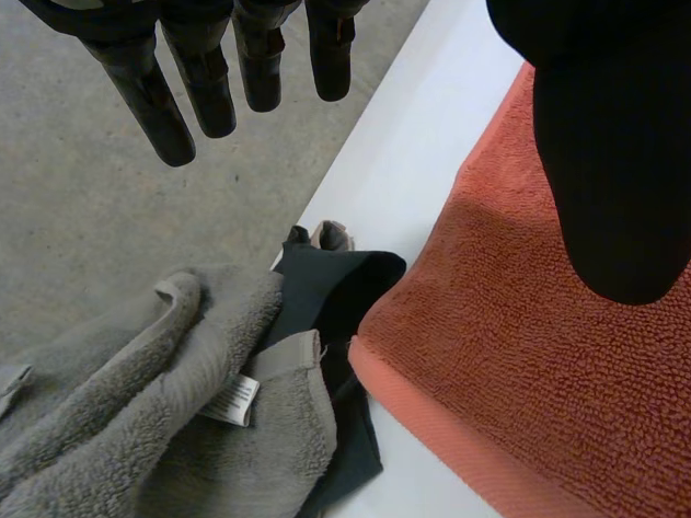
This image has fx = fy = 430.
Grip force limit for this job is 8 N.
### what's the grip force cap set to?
8 N

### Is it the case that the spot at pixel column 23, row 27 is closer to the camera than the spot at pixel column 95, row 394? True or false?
false

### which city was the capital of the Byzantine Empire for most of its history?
Constantinople was its capital for most of its history.

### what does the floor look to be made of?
Concrete, by the look of it

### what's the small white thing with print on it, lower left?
A fabric care tag

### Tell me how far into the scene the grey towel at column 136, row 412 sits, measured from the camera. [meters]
0.193m or so.

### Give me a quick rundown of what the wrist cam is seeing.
A reddish-orange terry towel lies on a white surface at the right, with a grey towel and some dark fabric bunched at the lower left. Black gripper fingers come in from the top edge. A plain grey floor shows at the upper left.

